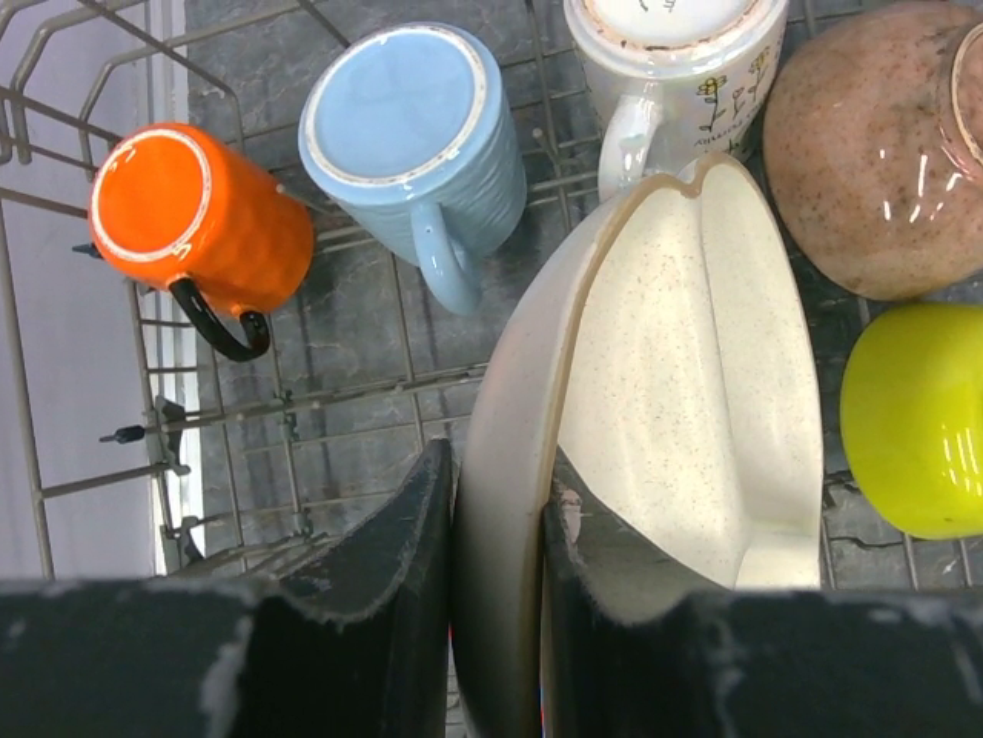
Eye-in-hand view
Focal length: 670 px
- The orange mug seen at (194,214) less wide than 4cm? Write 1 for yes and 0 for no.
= 0
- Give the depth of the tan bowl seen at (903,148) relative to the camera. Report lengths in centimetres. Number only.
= 24.9
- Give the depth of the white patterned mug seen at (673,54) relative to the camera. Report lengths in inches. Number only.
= 9.6
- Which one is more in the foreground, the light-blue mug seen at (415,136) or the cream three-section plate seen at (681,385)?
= cream three-section plate
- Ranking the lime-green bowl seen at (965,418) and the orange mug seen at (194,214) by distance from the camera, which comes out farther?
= orange mug
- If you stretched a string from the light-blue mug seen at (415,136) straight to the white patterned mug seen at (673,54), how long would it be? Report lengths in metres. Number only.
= 0.118
